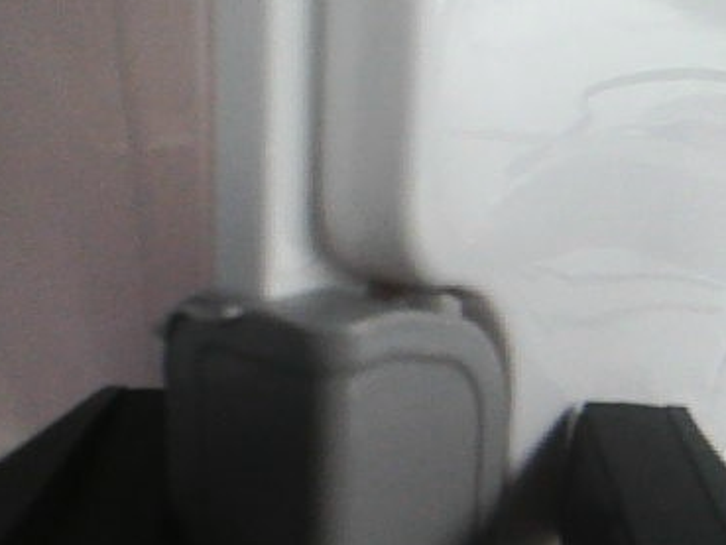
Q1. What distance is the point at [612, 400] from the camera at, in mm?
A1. about 117mm

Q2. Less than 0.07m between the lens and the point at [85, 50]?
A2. no

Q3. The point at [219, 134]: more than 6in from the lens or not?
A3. no

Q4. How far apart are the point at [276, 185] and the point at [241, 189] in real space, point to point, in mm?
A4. about 3mm

